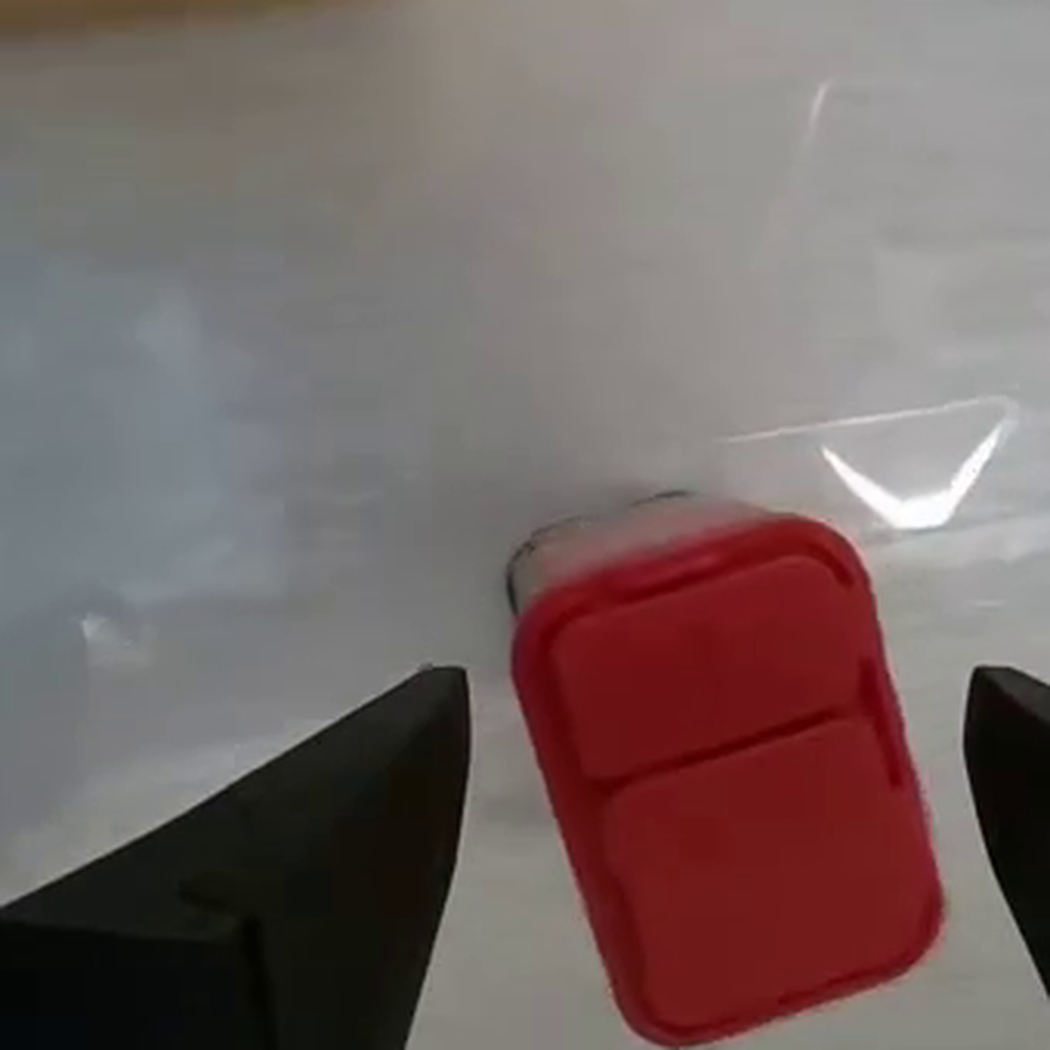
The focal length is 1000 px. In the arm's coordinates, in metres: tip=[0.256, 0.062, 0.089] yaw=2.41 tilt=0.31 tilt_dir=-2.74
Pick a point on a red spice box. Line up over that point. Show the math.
Red spice box: pixel (721, 764)
Spot straight below the gripper: (702, 690)
Error right in the picture: about 0.002 m
Error up in the picture: about -0.009 m
Picture right, in the arm's axes = (cos(yaw), sin(yaw)) = (cos(2.41), sin(2.41)) = (-0.744, 0.668)
Picture up, in the arm's axes = (-sin(yaw), cos(yaw)) = (-0.668, -0.744)
Move = error right * picture right + error up * picture up = 0.002 * (-0.744, 0.668) + (-0.009) * (-0.668, -0.744) = (0.005, 0.008) m
New position = tip + move = (0.256, 0.062) + (0.005, 0.008) = (0.261, 0.070) m
Distance to move = sqrt(0.005^2 + 0.008^2) = 0.009 m
Lined up to begin with (within 0.02 m)? 0.009 < 0.02, so yes
